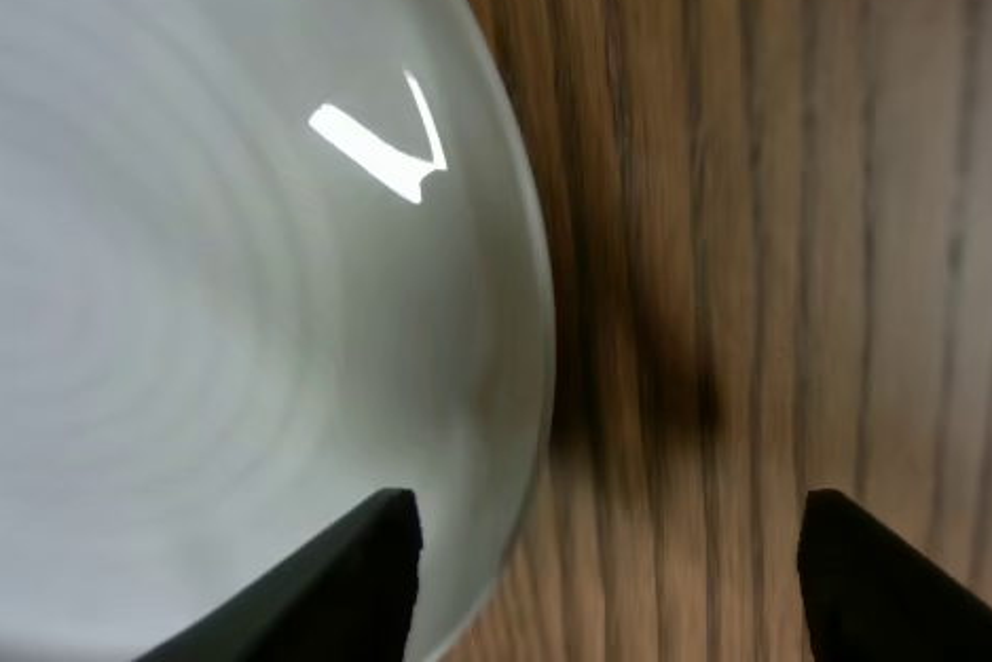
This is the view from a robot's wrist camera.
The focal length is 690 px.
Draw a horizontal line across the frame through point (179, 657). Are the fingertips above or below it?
above

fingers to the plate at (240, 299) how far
6.6 centimetres

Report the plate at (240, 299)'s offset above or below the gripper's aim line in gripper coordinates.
2.4 centimetres up

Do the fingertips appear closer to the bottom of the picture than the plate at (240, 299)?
yes

